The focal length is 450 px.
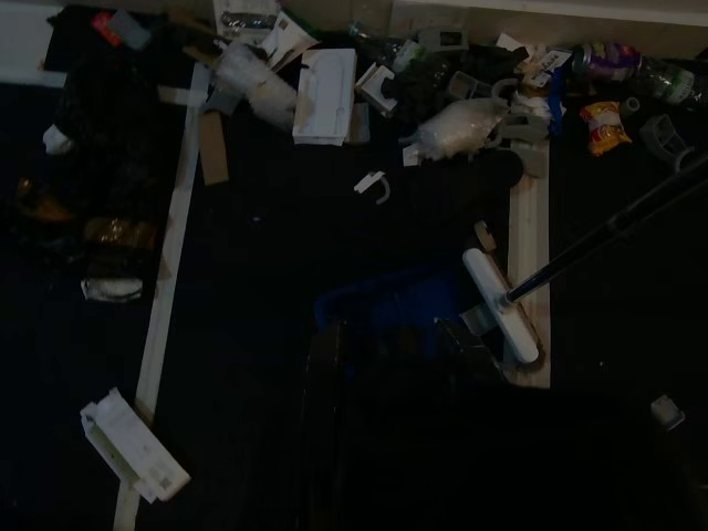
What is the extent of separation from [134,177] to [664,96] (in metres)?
0.80

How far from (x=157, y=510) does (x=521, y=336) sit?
0.55m

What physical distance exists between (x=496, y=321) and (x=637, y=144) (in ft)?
1.20

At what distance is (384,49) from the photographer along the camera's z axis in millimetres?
704

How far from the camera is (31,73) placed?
27.69 inches

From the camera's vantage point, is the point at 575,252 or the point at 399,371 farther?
the point at 575,252

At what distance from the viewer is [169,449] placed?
0.62 meters

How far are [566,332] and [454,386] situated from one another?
0.62m

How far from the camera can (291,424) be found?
63.1cm

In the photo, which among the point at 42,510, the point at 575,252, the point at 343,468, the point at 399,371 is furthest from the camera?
the point at 42,510

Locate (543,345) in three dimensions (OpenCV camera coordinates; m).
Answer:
(0.268, 0.115, 0.652)

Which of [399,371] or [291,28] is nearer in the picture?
[399,371]

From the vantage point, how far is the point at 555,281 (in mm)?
667

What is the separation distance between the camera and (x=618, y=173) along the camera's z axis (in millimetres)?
693

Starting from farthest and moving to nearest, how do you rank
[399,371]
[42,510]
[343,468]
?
1. [42,510]
2. [399,371]
3. [343,468]

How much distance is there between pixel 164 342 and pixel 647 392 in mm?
698

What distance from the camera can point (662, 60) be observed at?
27.61 inches

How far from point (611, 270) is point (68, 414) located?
81.1 centimetres

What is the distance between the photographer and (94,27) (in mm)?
717

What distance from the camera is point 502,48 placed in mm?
688

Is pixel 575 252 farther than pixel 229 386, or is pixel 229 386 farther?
pixel 229 386

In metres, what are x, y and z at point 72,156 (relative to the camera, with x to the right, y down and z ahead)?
(-0.409, -0.157, 0.638)

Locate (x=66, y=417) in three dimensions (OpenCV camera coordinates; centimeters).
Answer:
(-40.8, 21.1, 62.5)
